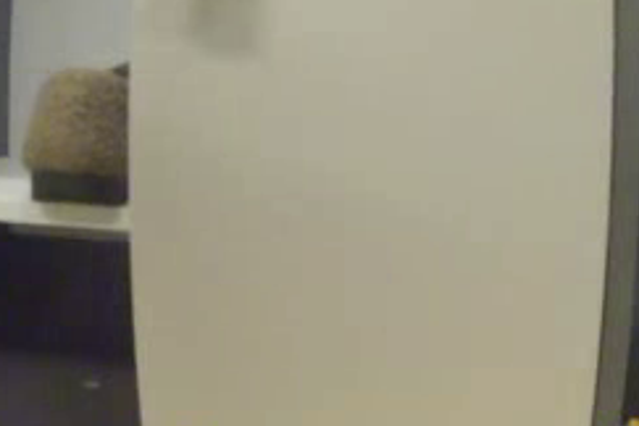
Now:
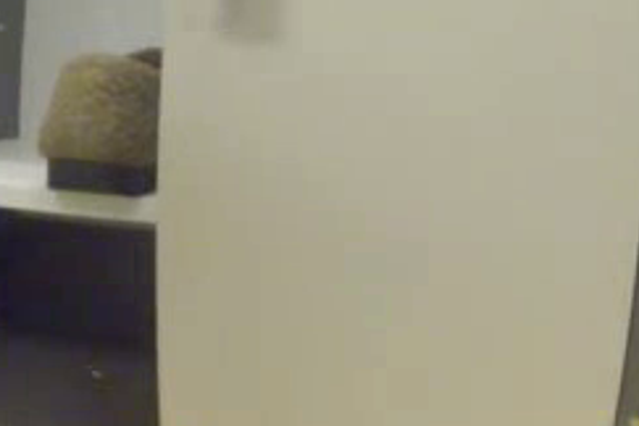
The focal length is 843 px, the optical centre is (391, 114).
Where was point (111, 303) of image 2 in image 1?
[98, 315]
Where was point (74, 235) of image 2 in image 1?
[59, 247]
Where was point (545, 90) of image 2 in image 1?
[508, 89]
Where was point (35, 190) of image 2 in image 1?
[21, 203]
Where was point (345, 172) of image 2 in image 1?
[316, 174]
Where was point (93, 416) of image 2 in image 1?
[87, 425]
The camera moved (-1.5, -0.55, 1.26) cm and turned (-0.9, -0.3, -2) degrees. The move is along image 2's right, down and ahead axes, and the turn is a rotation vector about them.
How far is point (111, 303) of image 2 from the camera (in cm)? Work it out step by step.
In image 1: (98, 315)
Lens distortion: too large to triangulate
Depth by eye: about 73.3 cm
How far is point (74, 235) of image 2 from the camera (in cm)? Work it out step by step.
In image 1: (59, 247)
Lens distortion: too large to triangulate
Depth by eye: about 73.2 cm
